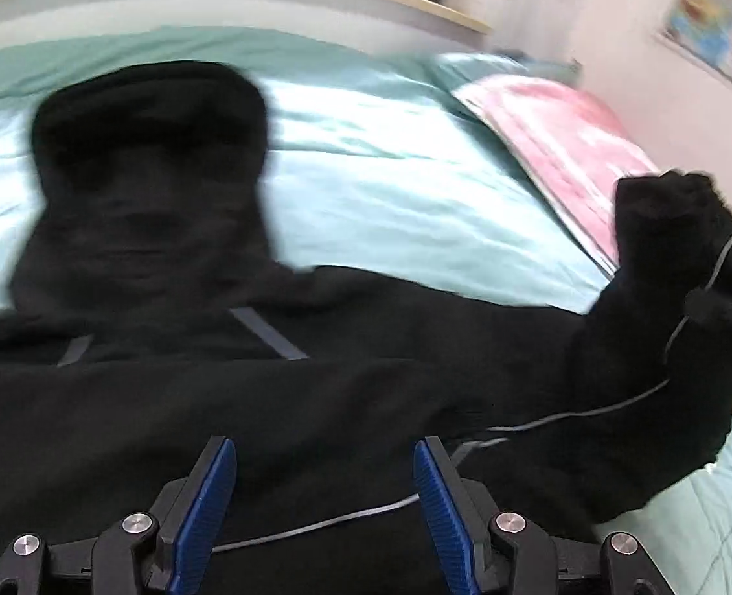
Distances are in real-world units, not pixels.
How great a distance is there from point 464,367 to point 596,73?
3.019 ft

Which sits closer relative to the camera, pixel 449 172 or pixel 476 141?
pixel 449 172

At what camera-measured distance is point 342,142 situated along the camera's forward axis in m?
0.578

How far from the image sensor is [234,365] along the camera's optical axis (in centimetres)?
27.7

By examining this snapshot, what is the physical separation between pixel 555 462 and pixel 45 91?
875 millimetres

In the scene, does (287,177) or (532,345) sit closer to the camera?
(532,345)

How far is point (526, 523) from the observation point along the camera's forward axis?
7.1 cm

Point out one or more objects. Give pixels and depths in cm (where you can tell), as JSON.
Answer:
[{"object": "mint green bed", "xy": [402, 182], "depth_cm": 55.2}, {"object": "large black hooded jacket", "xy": [130, 415], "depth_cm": 22.6}, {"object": "raised sleeve", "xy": [674, 312]}]

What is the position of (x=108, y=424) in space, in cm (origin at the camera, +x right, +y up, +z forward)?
(-17.0, -8.1, 21.6)

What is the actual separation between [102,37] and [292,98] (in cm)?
40.0

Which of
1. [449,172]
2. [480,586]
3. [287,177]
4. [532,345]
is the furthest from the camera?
[449,172]

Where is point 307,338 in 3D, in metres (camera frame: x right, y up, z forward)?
(-0.046, -0.032, 0.315)

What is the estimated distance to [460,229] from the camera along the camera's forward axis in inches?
20.31

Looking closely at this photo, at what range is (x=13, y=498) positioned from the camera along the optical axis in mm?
152

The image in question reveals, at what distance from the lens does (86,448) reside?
0.654ft

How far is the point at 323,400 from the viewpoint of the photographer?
0.280m

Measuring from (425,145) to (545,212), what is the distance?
9.25 inches

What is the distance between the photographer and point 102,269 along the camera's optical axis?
27.3 cm
